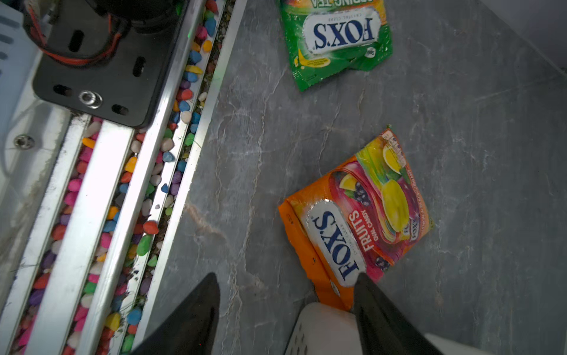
The axial distance from the jaws to the orange bag near x=359, y=222 is 95 mm.
Compared with the jaws, the orange bag near x=359, y=222 is off to the right.
